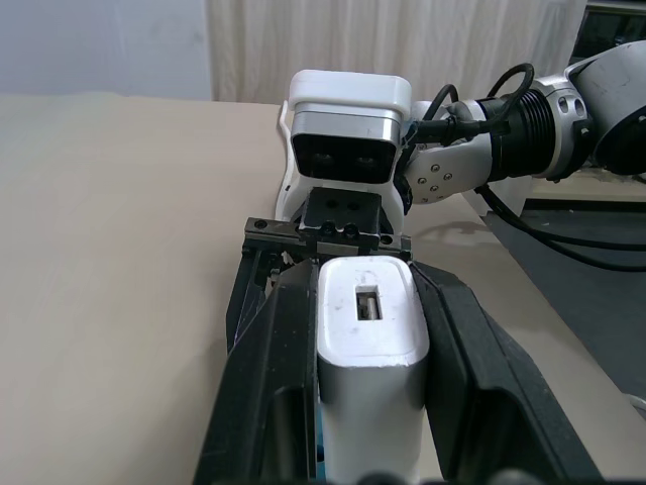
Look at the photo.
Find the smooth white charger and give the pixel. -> (370, 334)
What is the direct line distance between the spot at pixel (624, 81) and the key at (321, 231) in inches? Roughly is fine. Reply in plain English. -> The camera can't see the key from here.
